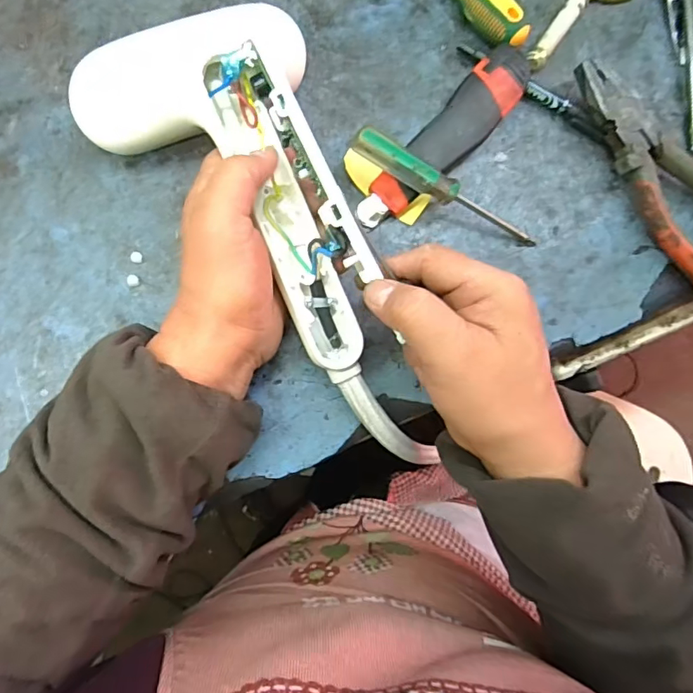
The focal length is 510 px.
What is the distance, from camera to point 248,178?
9.95 inches

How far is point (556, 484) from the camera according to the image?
10.68 inches

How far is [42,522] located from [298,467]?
6.07 inches

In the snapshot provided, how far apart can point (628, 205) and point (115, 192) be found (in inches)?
14.43

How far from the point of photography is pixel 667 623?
0.290m

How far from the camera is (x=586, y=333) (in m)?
0.376

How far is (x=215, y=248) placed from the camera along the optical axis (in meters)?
0.244

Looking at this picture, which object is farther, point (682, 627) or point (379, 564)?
point (379, 564)

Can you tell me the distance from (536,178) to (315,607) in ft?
1.071

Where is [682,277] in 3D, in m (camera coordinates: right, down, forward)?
(0.225, -0.050, 0.386)

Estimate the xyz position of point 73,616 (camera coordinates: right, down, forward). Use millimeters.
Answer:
(-137, 134, 243)

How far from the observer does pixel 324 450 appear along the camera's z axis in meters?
0.338

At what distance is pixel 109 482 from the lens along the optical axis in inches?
9.35

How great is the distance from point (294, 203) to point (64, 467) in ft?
0.634

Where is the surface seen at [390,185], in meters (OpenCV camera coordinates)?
(0.028, -0.112, 0.354)

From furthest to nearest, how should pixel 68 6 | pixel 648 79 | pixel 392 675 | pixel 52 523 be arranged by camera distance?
pixel 648 79 > pixel 68 6 > pixel 392 675 > pixel 52 523

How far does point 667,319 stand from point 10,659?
473mm

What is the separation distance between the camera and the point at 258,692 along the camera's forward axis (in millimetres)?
235

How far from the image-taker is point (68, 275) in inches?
12.90

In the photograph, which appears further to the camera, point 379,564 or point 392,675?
point 379,564

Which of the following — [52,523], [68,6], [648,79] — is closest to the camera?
[52,523]

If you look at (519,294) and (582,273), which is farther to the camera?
(582,273)

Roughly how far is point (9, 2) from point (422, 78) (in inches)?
12.72
